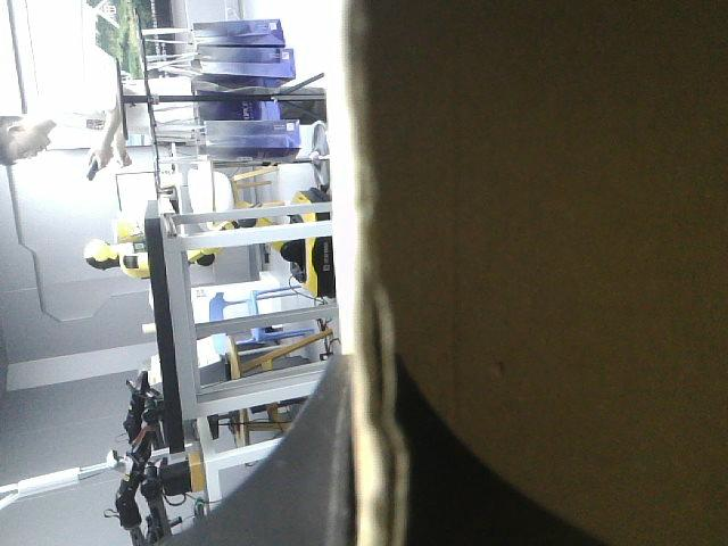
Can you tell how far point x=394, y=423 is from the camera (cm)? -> 8.7 centimetres
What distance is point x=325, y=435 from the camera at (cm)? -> 8.4 centimetres
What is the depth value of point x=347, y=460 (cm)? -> 7.9 centimetres
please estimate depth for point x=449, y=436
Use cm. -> 8.3 centimetres
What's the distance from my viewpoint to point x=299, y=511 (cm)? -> 6.5 centimetres
